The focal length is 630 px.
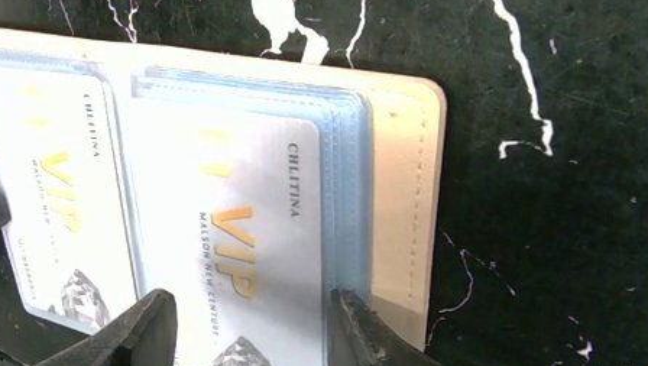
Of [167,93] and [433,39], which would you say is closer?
[433,39]

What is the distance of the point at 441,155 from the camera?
133mm

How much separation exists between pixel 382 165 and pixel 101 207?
0.09 metres

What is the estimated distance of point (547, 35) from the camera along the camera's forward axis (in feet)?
0.38

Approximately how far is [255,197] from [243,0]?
4.5 cm

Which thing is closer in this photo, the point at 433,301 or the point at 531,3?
the point at 531,3

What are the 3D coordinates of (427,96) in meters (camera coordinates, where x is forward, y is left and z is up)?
(0.128, -0.020, 0.017)

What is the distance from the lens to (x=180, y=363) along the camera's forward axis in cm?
18.5

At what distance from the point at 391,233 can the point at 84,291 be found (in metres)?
0.11

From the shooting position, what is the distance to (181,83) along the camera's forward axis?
0.15 meters

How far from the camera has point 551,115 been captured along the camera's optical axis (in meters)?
0.12

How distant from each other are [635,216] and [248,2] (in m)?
0.09

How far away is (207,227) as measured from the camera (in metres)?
0.16

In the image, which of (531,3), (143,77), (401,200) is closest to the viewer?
(531,3)

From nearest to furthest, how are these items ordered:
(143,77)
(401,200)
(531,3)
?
1. (531,3)
2. (401,200)
3. (143,77)

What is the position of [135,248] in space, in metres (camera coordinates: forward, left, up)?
(0.177, 0.055, -0.019)

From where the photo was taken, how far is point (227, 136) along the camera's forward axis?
14.9 centimetres

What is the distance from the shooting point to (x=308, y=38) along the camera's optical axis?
13.9 cm

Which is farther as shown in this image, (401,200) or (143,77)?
(143,77)

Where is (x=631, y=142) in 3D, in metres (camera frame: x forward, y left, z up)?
(0.115, -0.054, 0.007)

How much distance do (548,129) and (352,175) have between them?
0.134 ft

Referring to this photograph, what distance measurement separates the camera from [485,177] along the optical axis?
0.429ft
